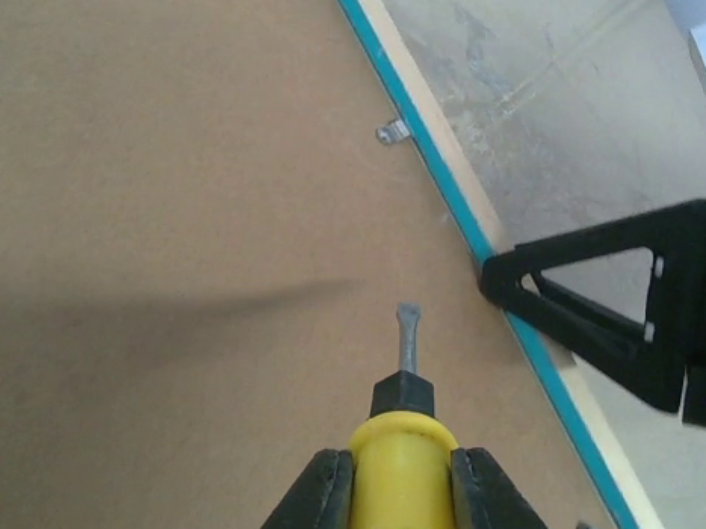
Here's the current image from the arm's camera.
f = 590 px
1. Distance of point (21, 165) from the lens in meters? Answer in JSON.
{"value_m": 0.156}
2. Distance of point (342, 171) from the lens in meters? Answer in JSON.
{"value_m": 0.219}
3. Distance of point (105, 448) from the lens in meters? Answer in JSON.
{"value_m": 0.138}
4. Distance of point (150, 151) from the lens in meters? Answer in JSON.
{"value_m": 0.178}
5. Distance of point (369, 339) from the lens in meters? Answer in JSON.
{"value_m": 0.193}
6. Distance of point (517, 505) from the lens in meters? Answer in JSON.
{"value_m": 0.071}
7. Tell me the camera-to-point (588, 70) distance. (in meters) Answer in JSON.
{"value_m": 0.405}
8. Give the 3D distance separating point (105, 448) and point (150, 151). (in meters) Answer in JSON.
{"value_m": 0.085}
